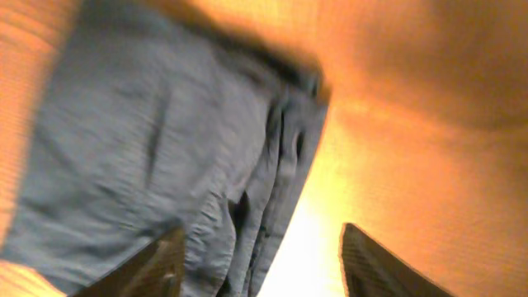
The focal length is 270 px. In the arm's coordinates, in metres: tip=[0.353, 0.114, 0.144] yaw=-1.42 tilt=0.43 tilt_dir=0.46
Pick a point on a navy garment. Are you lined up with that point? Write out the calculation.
Navy garment: pixel (180, 118)
Where the gripper would land: (286, 181)
Error right in the picture ~ -0.103 m
Error up in the picture ~ 0.060 m
Picture right, in the arm's axes = (cos(yaw), sin(yaw)) = (cos(-1.42), sin(-1.42)) = (0.150, -0.989)
Picture up, in the arm's axes = (-sin(yaw), cos(yaw)) = (0.989, 0.150)
Move = error right * picture right + error up * picture up = -0.103 * (0.150, -0.989) + 0.060 * (0.989, 0.150) = (0.044, 0.111) m
New position = tip + move = (0.353, 0.114) + (0.044, 0.111) = (0.397, 0.225) m
Length of the move = sqrt(0.044**2 + 0.111**2) = 0.119 m
Lined up (within 0.02 m)? 0.119 >= 0.02, so no
